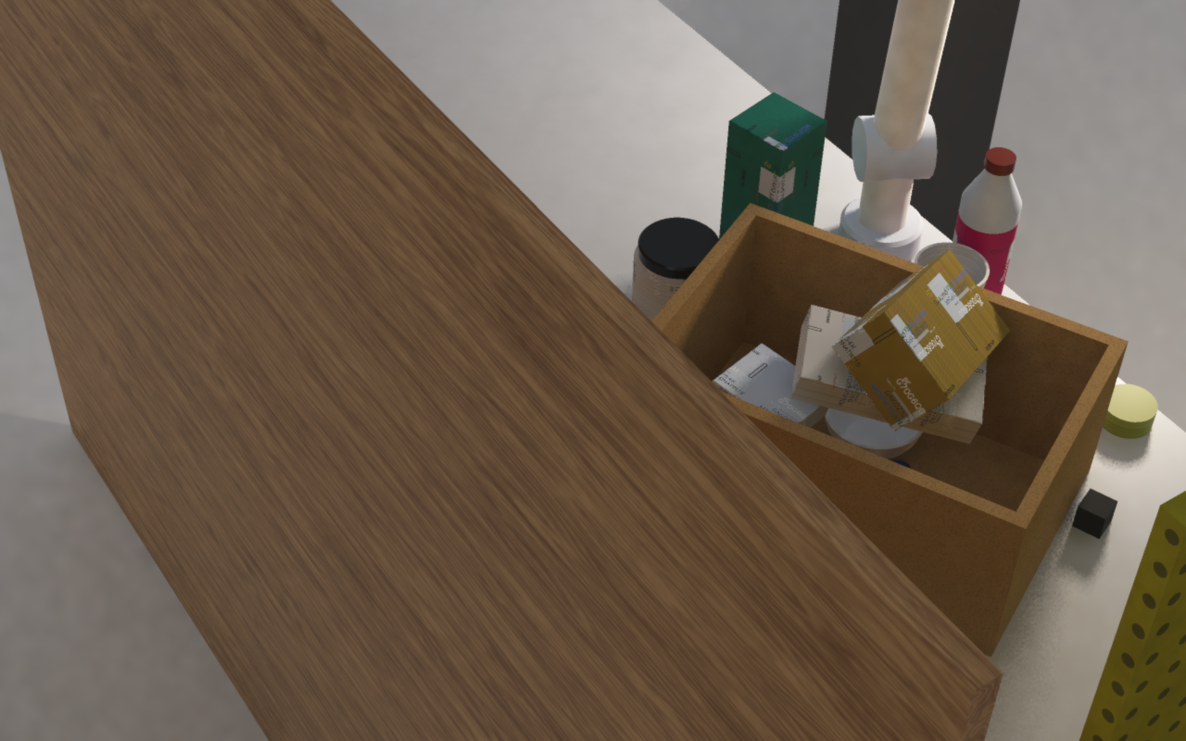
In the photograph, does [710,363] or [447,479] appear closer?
[447,479]

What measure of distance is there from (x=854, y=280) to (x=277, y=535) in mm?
776

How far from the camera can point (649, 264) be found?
6.005 ft

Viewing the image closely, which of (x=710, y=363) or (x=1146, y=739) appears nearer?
(x=1146, y=739)

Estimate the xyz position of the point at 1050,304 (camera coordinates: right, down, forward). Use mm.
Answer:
(834, -121, 3387)

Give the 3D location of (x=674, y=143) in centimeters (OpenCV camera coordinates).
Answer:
(9.4, -26.3, 215.0)

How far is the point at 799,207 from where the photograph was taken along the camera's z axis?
1901mm

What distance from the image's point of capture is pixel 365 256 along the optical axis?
152.6 cm

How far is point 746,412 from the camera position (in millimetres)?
1597

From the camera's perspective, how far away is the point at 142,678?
2.752m

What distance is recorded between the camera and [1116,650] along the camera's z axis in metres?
1.101

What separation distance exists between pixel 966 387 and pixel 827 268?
0.655ft

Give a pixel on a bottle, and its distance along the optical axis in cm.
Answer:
(991, 215), 185.6 cm

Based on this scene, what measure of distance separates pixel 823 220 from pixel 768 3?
2.136 m

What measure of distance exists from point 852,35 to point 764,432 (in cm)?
172.5

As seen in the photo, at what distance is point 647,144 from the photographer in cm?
214.8

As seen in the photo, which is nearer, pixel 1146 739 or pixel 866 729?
pixel 866 729

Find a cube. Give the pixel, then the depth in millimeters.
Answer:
(1094, 513), 1711 millimeters

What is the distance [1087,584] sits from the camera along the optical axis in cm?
168.6
